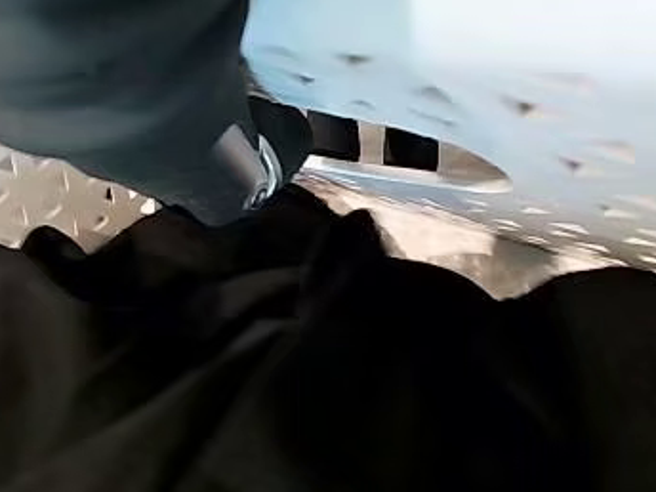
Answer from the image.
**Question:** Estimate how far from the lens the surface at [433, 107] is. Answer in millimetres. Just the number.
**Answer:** 71

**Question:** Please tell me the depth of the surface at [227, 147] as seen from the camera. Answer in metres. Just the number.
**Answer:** 0.084

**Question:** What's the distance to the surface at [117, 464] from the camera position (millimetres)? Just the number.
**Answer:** 128

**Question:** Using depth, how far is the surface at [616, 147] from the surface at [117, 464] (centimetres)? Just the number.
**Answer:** 11.2

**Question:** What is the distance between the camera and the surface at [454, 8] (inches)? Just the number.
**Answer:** 2.1

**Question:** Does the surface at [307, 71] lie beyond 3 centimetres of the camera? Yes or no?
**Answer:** Yes.

